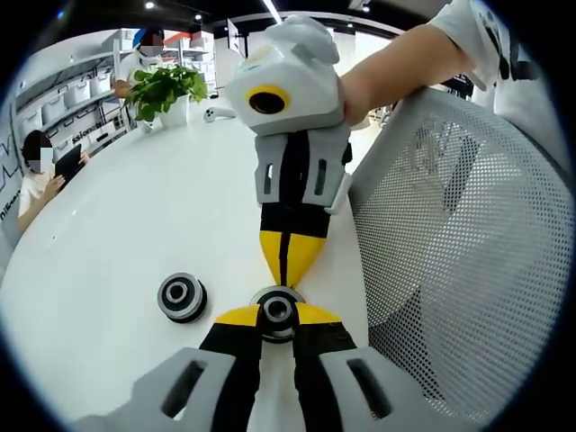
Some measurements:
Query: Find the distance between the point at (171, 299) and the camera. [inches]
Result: Looks like 4.8 inches.
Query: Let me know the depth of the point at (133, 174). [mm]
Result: Its depth is about 333 millimetres.
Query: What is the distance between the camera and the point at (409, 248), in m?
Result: About 0.160 metres from the camera.
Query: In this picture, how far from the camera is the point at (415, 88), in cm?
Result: It's 15.8 centimetres away.
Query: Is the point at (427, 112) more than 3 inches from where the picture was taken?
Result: yes
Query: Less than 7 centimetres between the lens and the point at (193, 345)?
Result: no
